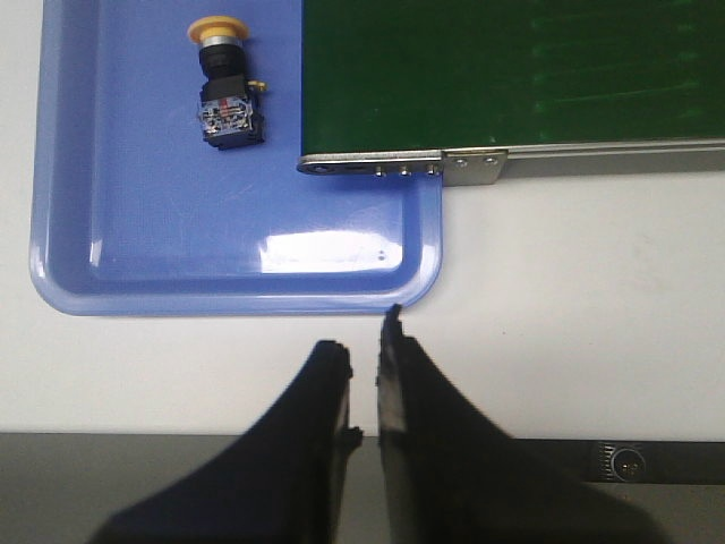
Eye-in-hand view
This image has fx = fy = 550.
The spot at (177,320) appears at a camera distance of thirty-six centimetres.
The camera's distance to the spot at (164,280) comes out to thirty-six centimetres.
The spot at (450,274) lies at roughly thirty-four centimetres from the camera.
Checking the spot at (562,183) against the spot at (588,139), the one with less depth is the spot at (588,139).
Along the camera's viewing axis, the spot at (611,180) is thirty-four centimetres out.
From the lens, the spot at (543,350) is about thirty-three centimetres away.
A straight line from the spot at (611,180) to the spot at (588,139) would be seven centimetres long.
